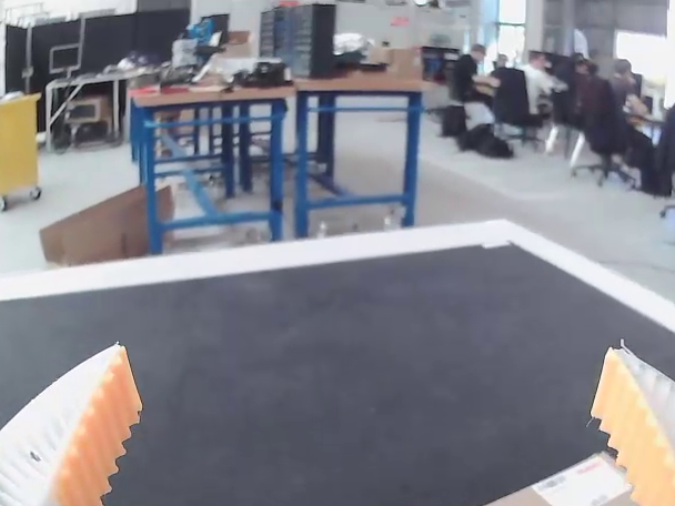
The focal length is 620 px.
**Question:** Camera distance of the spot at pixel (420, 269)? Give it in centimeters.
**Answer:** 102.3

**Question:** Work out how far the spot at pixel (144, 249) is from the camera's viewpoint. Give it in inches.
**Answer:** 126.1

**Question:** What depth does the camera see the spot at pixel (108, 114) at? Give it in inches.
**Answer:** 263.0

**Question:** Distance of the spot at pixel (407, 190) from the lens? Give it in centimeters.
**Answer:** 336.6

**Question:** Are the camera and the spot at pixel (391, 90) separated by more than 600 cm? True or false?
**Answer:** false

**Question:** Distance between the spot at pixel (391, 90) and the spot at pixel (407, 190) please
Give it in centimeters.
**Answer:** 56.7

